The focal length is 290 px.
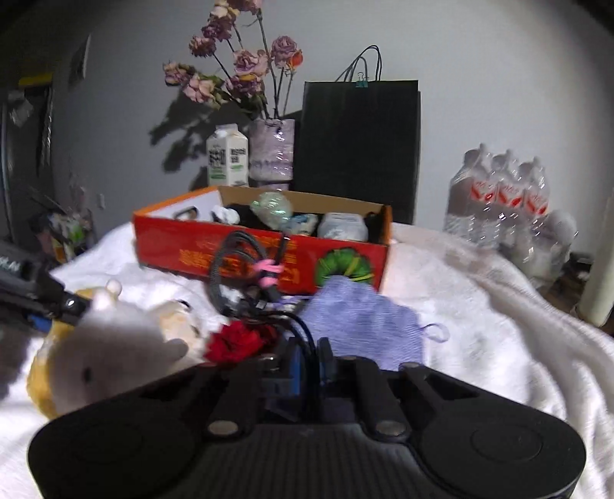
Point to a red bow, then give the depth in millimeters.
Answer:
(236,342), 191 millimeters

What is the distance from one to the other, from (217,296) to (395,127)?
0.434m

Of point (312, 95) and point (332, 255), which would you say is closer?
point (332, 255)

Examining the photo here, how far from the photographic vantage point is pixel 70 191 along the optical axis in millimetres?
1490

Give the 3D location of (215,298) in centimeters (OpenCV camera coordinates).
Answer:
(-9.9, 2.3, 28.9)

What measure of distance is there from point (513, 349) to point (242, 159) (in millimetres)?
645

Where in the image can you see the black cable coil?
[246, 269]

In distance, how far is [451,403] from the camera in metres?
0.061

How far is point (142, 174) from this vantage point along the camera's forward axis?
1.015m

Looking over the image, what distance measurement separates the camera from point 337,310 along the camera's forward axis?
8.27 inches

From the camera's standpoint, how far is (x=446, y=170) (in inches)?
21.44

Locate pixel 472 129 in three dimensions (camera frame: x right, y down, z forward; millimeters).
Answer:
(346, -312, 476)

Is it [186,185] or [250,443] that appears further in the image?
[186,185]

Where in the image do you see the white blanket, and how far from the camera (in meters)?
(480,307), 0.269 meters

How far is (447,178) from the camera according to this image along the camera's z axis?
1.808 ft

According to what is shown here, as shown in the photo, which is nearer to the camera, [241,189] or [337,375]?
[337,375]

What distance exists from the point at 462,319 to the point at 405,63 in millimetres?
563

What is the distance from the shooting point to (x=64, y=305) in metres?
0.105

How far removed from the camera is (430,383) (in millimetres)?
78

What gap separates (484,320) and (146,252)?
1.366 feet
